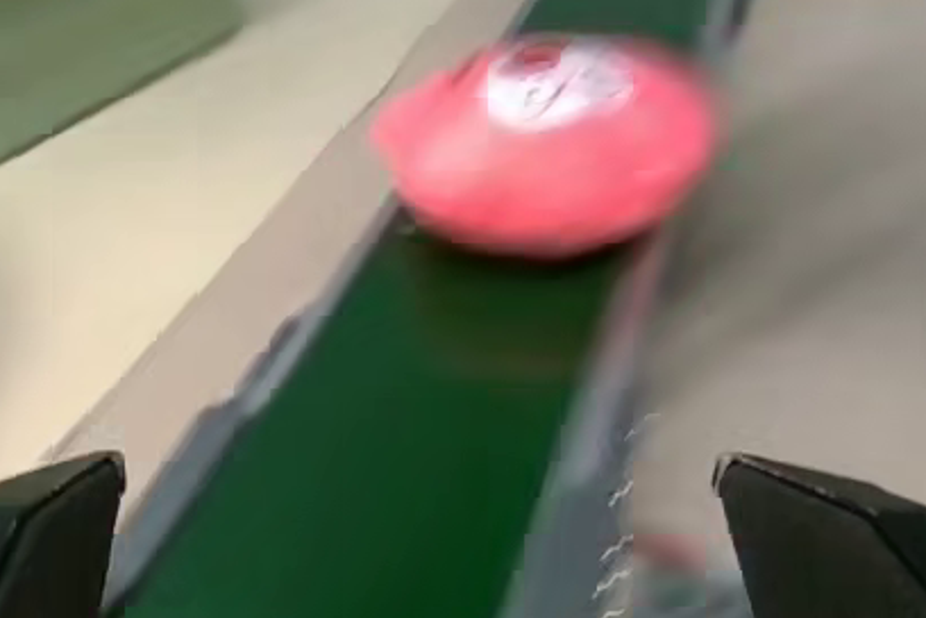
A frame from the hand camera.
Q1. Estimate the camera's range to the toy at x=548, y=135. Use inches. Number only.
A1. 10.1

